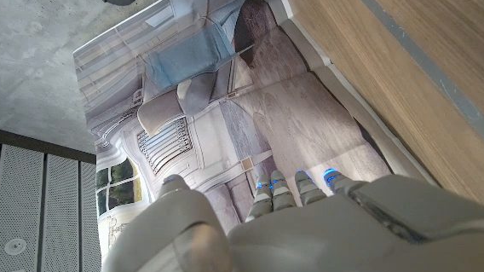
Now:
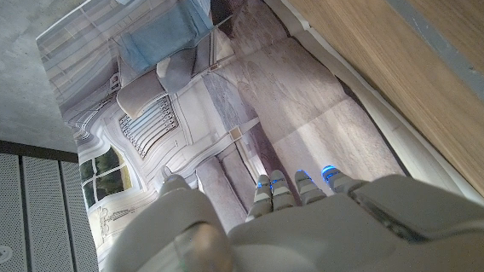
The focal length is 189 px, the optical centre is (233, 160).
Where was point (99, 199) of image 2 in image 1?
[110, 208]
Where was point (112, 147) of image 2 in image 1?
[127, 159]
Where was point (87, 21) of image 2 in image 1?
[119, 40]
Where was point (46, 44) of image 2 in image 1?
[81, 57]
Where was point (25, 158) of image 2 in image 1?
[50, 156]
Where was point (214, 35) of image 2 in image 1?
[235, 62]
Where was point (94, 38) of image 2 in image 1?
[123, 55]
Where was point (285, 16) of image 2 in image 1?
[307, 51]
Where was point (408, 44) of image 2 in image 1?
[434, 103]
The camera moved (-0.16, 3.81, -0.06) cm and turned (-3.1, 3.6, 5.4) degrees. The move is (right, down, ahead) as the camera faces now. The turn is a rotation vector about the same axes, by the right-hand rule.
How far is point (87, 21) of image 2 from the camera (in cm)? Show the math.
Match in image 1: (119, 40)
Lens distortion: small, but non-square pixels can throw off triangulation
Depth ≈ 71.2 cm
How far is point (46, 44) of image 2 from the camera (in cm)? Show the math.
Match in image 1: (81, 57)
Lens distortion: small, but non-square pixels can throw off triangulation
Depth ≈ 74.1 cm
